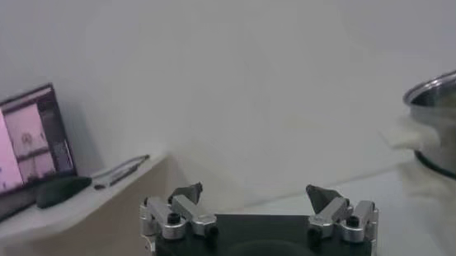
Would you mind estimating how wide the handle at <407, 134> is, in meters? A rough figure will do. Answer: Approximately 0.06 meters
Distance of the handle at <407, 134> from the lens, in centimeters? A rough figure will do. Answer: Approximately 29 centimeters
